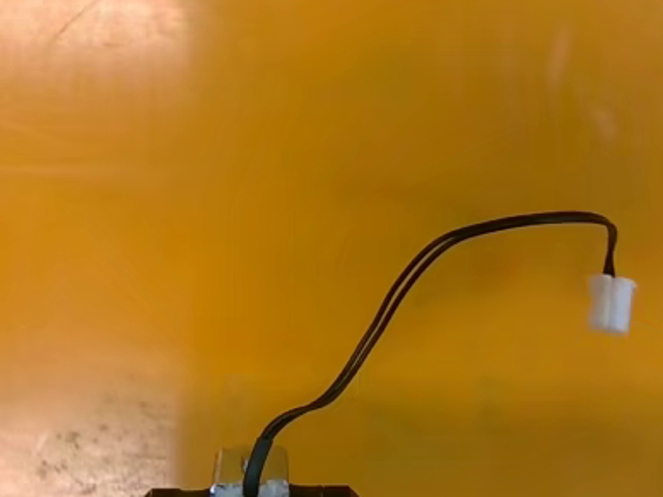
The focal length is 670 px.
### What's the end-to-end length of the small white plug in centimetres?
about 1.0 centimeters

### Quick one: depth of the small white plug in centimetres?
about 12.0 centimeters

